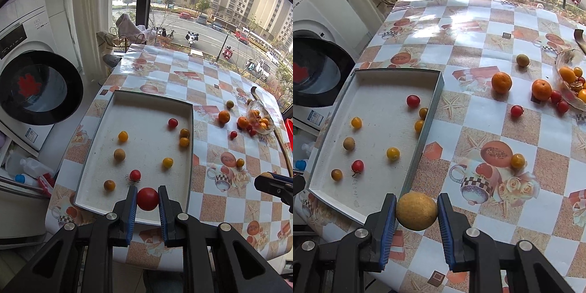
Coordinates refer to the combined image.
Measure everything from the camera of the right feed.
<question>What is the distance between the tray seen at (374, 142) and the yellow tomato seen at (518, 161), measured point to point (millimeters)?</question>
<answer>about 255 millimeters</answer>
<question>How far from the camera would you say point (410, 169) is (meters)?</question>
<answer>about 0.264 meters</answer>
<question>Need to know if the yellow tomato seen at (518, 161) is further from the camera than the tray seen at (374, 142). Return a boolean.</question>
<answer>false</answer>
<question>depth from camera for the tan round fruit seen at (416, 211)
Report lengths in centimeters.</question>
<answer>about 10.4 centimeters</answer>
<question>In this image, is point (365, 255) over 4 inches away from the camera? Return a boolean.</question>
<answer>false</answer>
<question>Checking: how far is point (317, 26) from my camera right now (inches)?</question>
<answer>about 26.6 inches</answer>
